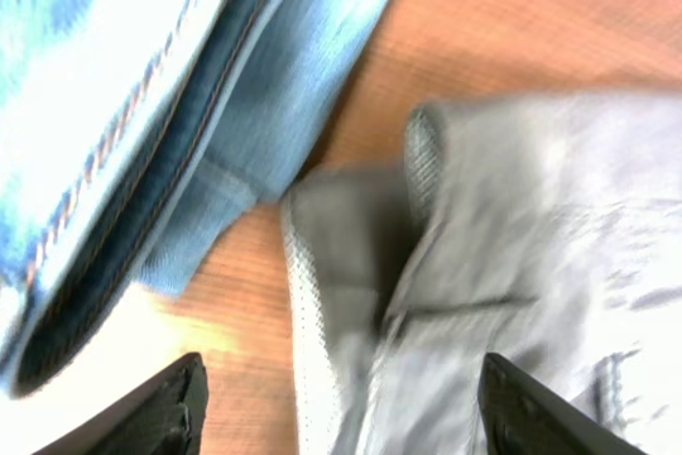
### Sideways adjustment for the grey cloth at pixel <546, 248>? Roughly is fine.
Close to 7 cm right.

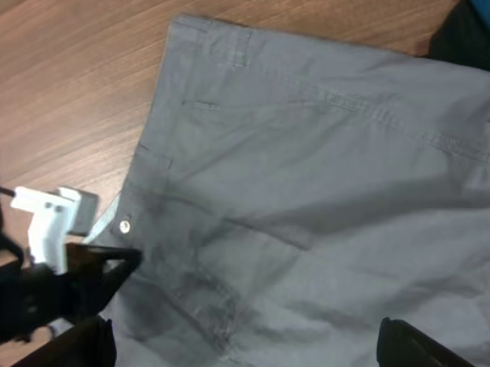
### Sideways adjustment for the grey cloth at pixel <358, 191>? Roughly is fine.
Close to 11 cm right.

